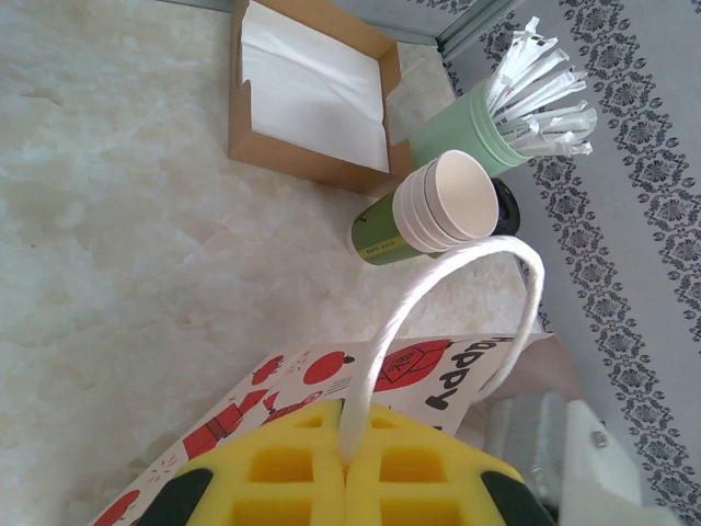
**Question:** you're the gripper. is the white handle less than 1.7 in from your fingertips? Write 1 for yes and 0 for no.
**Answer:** 1

